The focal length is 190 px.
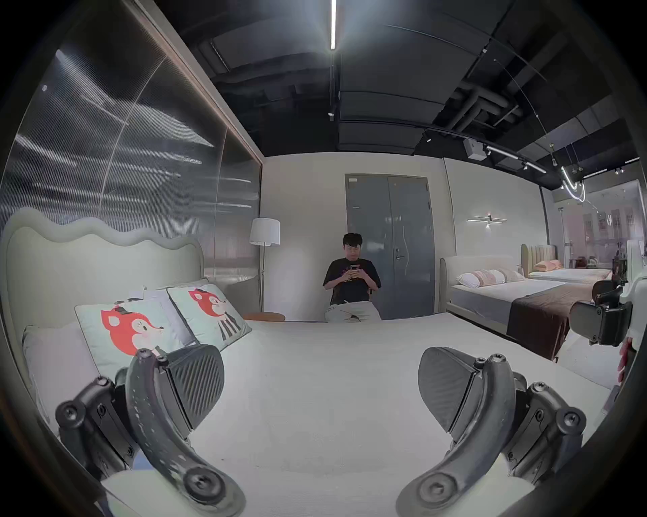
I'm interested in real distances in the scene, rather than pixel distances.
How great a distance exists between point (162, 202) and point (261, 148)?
2.641 metres

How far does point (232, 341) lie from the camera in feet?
2.974

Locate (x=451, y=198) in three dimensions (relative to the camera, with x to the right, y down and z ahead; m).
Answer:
(2.287, -1.083, 2.844)

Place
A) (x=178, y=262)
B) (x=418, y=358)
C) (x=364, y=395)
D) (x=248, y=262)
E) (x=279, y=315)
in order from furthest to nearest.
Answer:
1. (x=248, y=262)
2. (x=279, y=315)
3. (x=178, y=262)
4. (x=418, y=358)
5. (x=364, y=395)

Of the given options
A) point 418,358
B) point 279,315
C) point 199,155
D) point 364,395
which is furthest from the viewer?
point 279,315

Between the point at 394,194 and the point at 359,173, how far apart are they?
67.4 cm

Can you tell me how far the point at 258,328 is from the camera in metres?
1.204

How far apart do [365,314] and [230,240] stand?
65.74 inches

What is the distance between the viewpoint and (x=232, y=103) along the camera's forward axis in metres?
2.452

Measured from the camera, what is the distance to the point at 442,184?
2.867m

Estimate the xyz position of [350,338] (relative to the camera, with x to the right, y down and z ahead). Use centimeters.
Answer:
(15.3, 45.7, 101.9)

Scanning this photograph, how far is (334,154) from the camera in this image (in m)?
2.970

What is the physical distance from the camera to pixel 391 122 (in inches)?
82.78

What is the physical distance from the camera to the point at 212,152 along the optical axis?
1.573 metres

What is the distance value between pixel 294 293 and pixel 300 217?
1179 millimetres

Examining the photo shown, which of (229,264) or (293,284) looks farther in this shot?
(293,284)

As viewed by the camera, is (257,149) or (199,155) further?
(257,149)

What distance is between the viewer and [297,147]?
118.37 inches

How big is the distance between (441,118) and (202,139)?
4062 mm

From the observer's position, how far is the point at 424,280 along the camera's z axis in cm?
287.7

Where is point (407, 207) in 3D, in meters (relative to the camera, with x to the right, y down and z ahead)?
(1.373, -0.840, 2.904)

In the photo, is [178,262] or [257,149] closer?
[178,262]

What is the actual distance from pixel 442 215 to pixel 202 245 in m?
3.482
